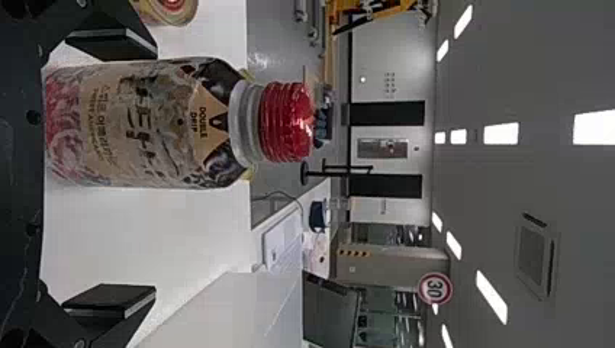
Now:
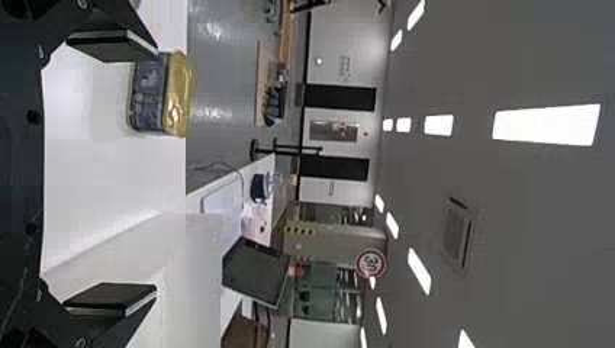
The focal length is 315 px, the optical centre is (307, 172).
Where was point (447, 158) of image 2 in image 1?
[515, 170]
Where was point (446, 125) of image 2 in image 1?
[510, 134]
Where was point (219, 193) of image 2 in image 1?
[280, 226]
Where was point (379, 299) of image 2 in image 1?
[444, 325]
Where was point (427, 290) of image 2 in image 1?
[503, 318]
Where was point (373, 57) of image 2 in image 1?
[419, 69]
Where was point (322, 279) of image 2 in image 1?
[380, 303]
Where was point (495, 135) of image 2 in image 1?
[577, 141]
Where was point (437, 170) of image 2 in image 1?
[503, 183]
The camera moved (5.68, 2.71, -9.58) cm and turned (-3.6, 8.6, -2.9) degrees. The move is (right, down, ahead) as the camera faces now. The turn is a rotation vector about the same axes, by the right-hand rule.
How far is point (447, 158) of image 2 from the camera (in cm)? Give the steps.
In image 1: (515, 170)
Lens distortion: small
With the camera's turn undone = (515, 170) rotated by (3.6, -8.6, 2.9) degrees = (453, 160)
Shift in x = 453 - 447 = 6 px, too small to triangulate
Estimated depth ≈ 445.9 cm
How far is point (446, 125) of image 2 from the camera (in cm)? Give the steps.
In image 1: (510, 134)
Lens distortion: small
With the camera's turn undone = (510, 134) rotated by (3.6, -8.6, 2.9) degrees = (452, 126)
Shift in x = 452 - 446 = 6 px, too small to triangulate
Estimated depth ≈ 462.0 cm
